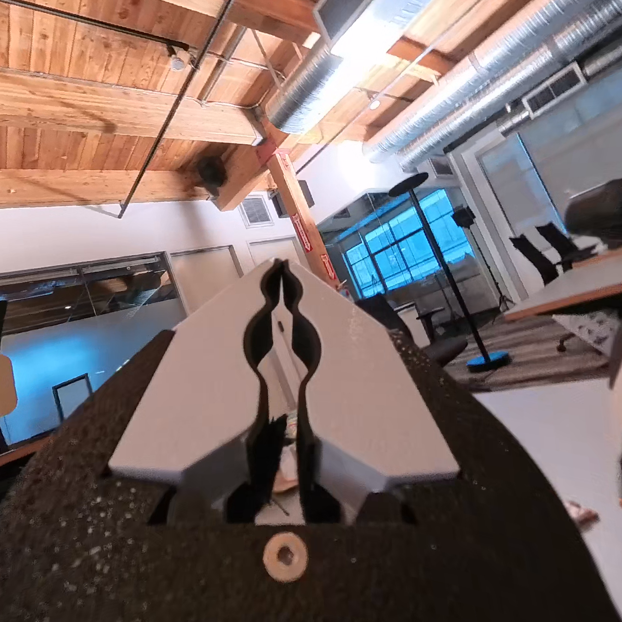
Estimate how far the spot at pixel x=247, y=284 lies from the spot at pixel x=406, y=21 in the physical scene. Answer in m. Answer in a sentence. My estimate is 3.15 meters.
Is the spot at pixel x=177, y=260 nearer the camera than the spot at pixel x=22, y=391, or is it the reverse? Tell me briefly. Going with the spot at pixel x=22, y=391.
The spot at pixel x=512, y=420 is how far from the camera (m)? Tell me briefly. Maybe 0.51 meters.
